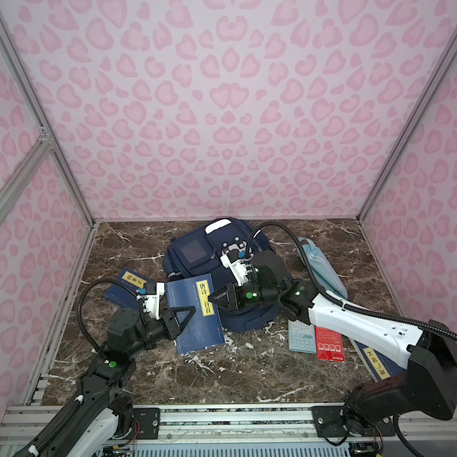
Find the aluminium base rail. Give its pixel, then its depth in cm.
(290, 422), 76.4 cm
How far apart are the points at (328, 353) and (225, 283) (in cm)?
42.1
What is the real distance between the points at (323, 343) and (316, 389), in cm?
13.6
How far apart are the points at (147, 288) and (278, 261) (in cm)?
32.3
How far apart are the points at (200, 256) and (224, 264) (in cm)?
33.4
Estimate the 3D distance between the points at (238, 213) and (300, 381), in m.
0.698
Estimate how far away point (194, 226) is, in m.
1.209
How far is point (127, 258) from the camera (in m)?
1.110
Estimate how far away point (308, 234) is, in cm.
117.9
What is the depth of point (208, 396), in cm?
79.6
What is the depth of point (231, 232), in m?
1.103
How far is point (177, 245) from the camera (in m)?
1.066
